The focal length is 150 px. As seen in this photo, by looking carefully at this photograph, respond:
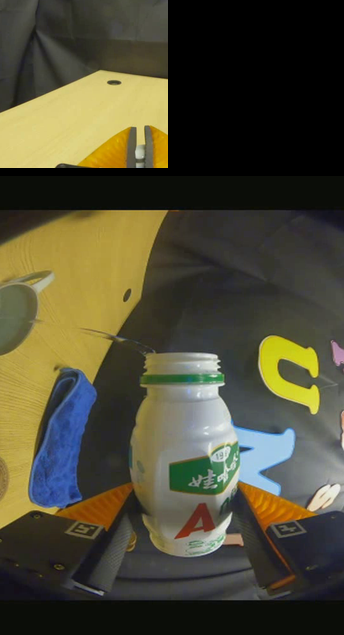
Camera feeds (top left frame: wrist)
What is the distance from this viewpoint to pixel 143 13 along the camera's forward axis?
584 mm

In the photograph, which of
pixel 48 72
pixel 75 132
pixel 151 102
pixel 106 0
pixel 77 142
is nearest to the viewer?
pixel 77 142

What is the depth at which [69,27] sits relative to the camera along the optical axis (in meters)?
0.799

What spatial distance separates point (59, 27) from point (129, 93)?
1.948 ft

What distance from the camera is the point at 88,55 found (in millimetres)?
825

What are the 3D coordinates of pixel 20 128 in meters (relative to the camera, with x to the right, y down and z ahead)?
(-0.158, 0.117, 0.320)

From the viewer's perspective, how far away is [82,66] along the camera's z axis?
2.886 ft

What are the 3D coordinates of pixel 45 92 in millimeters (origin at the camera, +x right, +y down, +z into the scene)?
(-271, 70, 1030)

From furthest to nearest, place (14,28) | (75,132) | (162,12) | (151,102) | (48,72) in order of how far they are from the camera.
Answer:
(48,72) → (14,28) → (162,12) → (151,102) → (75,132)

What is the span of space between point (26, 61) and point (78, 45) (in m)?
0.356

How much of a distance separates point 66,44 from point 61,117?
59.4 cm

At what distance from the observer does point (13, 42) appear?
0.771 m

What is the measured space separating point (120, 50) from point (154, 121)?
48.7 cm

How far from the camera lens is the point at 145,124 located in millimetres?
328

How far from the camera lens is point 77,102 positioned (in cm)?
46.3

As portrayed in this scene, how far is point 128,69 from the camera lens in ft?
2.478

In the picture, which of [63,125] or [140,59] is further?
[140,59]

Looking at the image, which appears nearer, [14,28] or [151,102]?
[151,102]

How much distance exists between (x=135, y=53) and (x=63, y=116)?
0.497 metres

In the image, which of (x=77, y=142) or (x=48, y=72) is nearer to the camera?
(x=77, y=142)

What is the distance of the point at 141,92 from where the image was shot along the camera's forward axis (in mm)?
529

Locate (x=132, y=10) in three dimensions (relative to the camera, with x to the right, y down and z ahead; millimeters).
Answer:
(205, -385, 603)

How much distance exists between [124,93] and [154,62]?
27.4 centimetres
